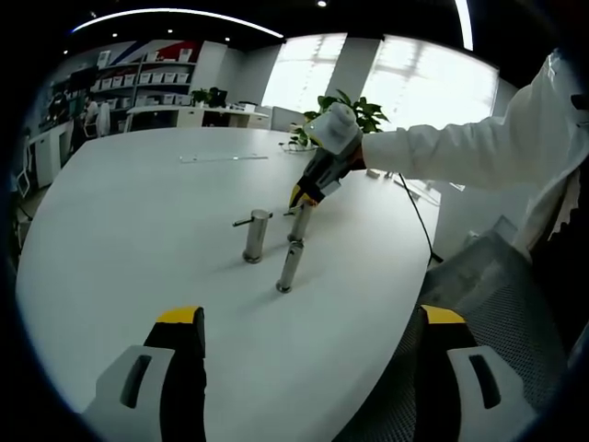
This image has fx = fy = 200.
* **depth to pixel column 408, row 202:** 29.3 inches
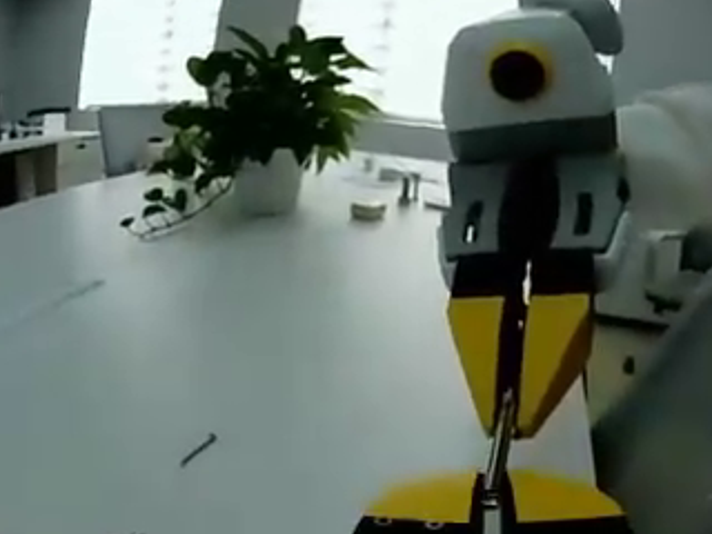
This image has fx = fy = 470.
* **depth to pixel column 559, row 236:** 6.4 inches
